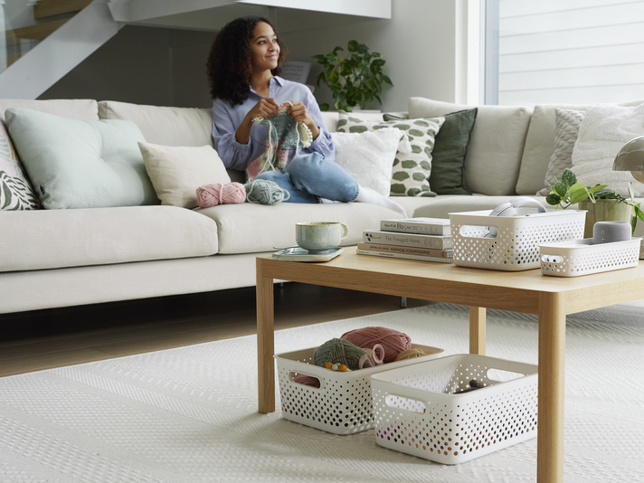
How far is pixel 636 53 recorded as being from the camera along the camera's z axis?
3.98m

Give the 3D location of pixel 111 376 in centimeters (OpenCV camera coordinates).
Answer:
(-60, 38, 205)

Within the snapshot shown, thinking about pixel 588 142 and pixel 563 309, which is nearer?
pixel 563 309

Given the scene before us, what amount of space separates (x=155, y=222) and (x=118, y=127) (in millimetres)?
736

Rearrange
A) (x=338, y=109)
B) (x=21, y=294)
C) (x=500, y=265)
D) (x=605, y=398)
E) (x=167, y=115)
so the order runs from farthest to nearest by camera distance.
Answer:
(x=338, y=109)
(x=167, y=115)
(x=21, y=294)
(x=605, y=398)
(x=500, y=265)

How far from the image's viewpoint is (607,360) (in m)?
2.15

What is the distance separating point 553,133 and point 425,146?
62 centimetres

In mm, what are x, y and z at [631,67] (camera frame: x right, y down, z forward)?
(1736, -975, 4010)

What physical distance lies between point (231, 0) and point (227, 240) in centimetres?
233

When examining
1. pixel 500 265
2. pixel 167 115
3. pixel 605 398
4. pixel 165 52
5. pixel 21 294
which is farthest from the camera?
pixel 165 52

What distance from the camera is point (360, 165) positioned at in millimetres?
3455

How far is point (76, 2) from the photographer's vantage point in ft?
15.5

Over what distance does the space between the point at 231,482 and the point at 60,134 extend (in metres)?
1.83

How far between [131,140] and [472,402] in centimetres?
208

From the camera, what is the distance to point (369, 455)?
143 cm

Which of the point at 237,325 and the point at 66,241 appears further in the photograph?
the point at 237,325

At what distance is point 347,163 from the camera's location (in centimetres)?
348

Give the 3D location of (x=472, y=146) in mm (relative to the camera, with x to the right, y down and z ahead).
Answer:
(784, -497, 3737)

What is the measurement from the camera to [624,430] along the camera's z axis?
154 cm

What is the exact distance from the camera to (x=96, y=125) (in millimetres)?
2920

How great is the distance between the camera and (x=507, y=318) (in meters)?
2.84

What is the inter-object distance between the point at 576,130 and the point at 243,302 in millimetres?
1695
